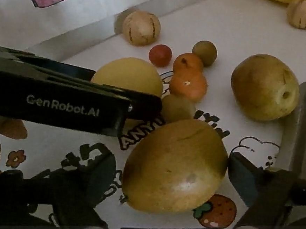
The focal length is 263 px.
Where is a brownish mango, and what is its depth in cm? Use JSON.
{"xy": [174, 166], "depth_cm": 11.9}
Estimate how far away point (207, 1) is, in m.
0.412
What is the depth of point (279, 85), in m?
0.174
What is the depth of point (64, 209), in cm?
6.6
